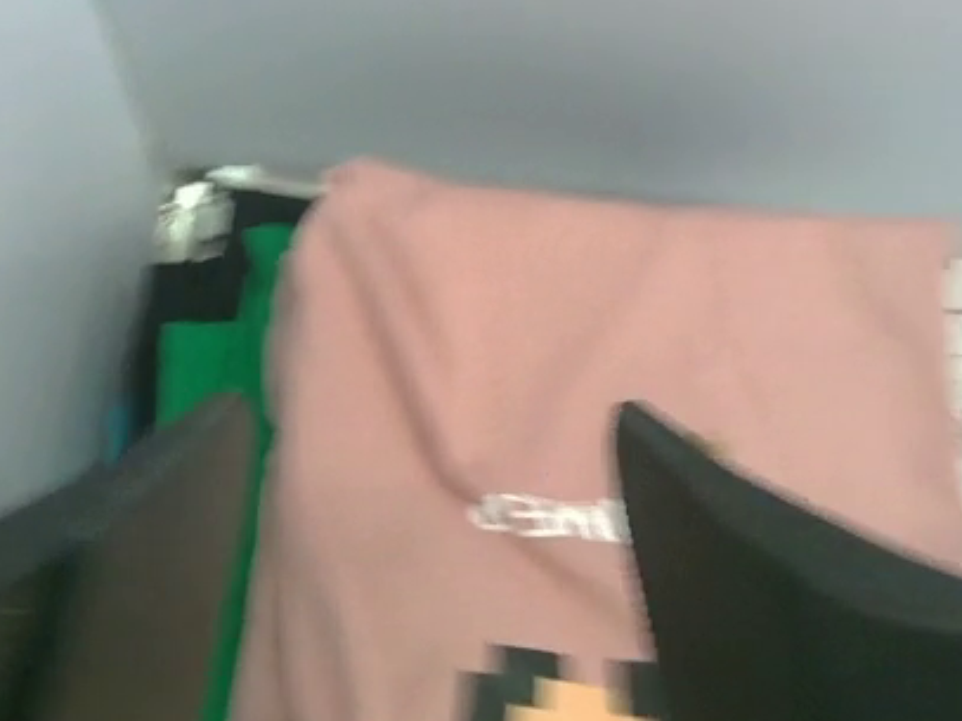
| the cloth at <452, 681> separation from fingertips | 12.1 cm |
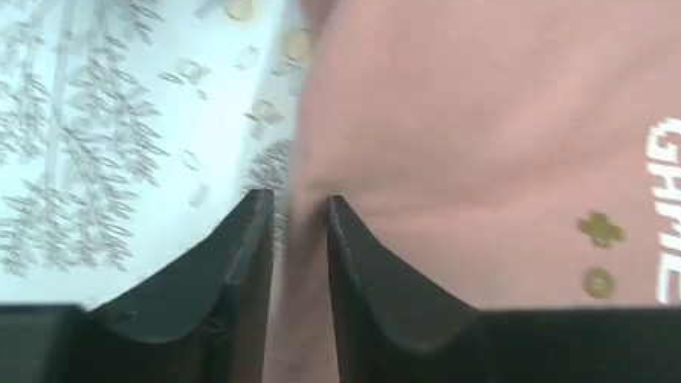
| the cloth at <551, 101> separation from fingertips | 7.4 cm |
